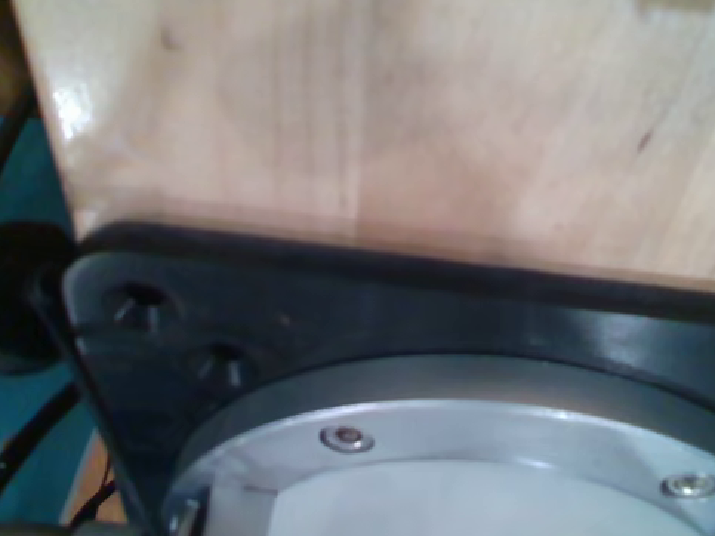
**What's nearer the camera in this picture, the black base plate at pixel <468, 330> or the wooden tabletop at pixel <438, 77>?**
the wooden tabletop

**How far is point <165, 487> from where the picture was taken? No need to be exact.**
about 16cm

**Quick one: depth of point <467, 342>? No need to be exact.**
about 13cm

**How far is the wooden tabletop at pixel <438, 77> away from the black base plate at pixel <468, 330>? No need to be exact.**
about 4cm

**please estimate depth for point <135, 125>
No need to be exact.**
about 12cm

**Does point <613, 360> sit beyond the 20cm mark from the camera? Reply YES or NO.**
NO

